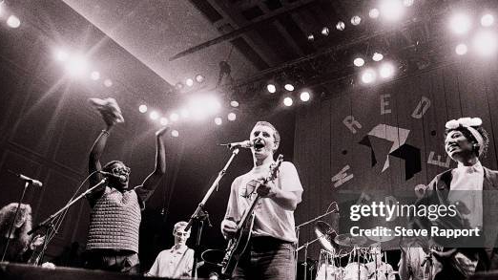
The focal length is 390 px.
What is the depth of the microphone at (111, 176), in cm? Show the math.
Edges: (98, 172), (126, 178)
Real size parallel to the image plane ≈ 27.5 cm
Apparent size = √((126 - 98)² + (178 - 172)²) = 29 px
Depth = focal length × real size / apparent size = 390 × 27.5 / 29 = 369.8 cm
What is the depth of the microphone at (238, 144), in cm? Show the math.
Edges: (219, 145), (253, 144)
Real size parallel to the image plane ≈ 29.5 cm
Apparent size = √((253 - 219)² + (145 - 144)²) = 34 px
Depth = focal length × real size / apparent size = 390 × 29.5 / 34 = 338.4 cm
